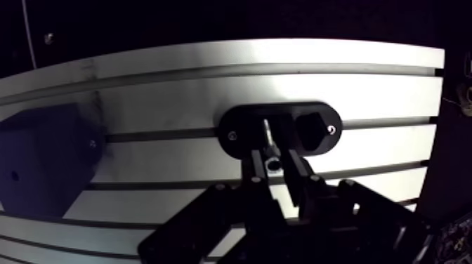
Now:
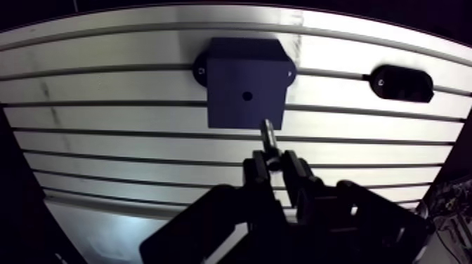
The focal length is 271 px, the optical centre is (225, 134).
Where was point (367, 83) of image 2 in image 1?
[217, 140]
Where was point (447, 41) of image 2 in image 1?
[353, 42]
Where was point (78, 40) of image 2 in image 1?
out of view
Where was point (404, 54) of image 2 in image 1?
[269, 81]
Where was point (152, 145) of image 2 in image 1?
[18, 226]
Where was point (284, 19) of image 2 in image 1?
[75, 74]
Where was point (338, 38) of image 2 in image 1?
[147, 84]
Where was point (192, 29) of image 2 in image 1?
[8, 104]
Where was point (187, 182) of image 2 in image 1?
out of view
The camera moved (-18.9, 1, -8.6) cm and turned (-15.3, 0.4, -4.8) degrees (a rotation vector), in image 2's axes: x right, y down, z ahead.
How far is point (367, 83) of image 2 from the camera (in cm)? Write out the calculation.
Same point in image 1: (217, 140)
Lens distortion: too large to triangulate
Depth by eye ≈ 30.7 cm
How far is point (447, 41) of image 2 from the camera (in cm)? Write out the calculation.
Same point in image 1: (353, 42)
Lens distortion: too large to triangulate
Depth by eye ≈ 25.8 cm
